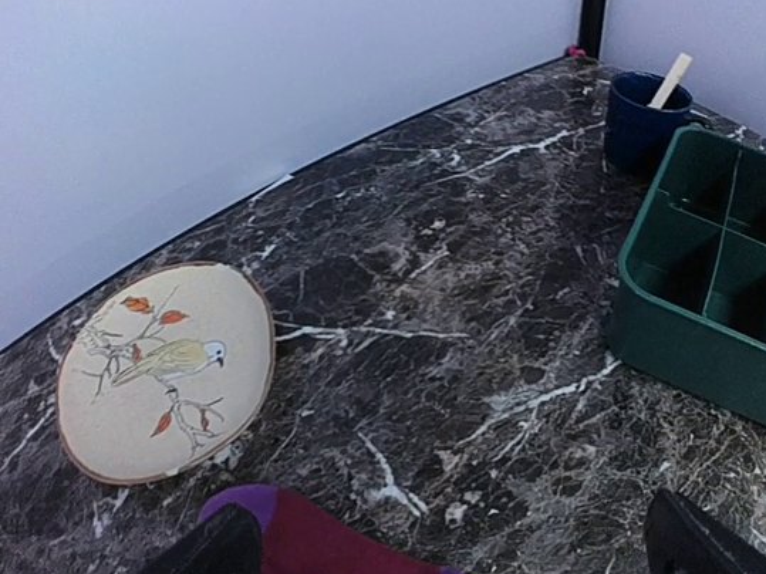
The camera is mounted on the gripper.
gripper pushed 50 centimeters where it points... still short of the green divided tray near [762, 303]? no
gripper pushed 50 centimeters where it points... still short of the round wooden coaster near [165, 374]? no
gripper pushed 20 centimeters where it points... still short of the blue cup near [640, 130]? yes
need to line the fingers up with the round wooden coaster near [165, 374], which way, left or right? left
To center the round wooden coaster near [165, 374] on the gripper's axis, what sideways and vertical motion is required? 21.3 centimeters left and 11.8 centimeters down
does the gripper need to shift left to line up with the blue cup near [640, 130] no
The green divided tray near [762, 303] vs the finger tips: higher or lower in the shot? higher
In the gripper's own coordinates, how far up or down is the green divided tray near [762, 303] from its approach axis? 7.2 centimeters down
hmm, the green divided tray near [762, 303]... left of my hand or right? right
